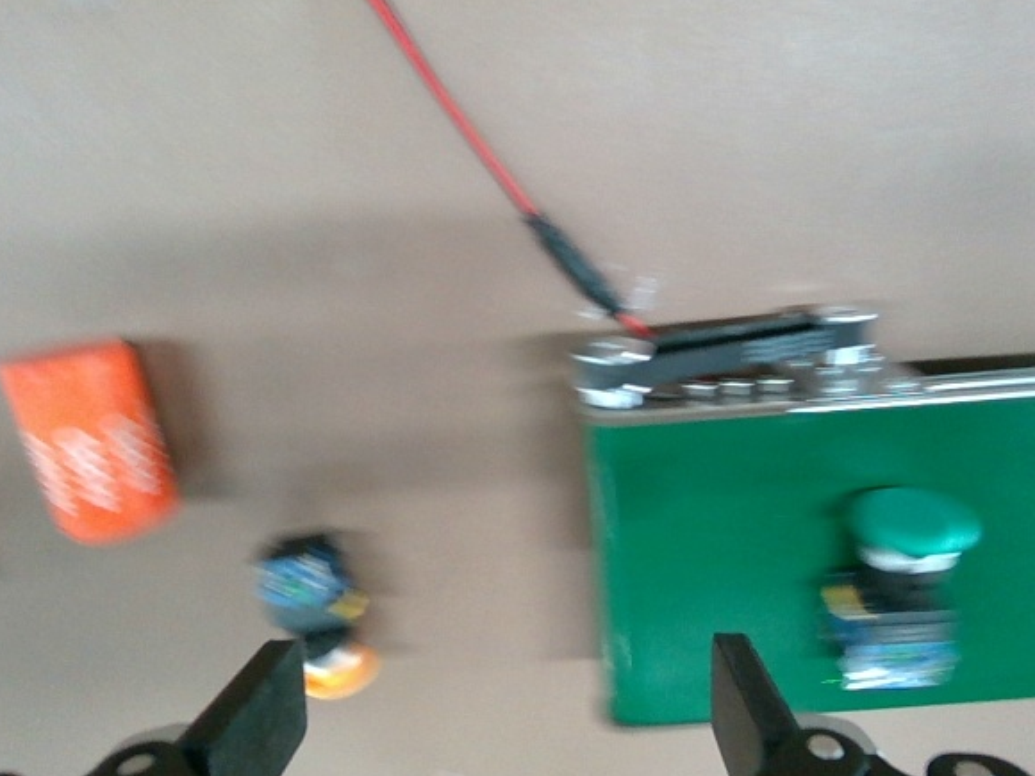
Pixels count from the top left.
Operator: If I stand where the camera is, which way do I move my hand to go from the orange cylinder at (79, 400) to the green button at (912, 521), left or right?
Robot: Right
Operator: Which side of the orange cylinder at (79, 400) would you tap to send it toward the middle of the picture, left or right?
Robot: Left
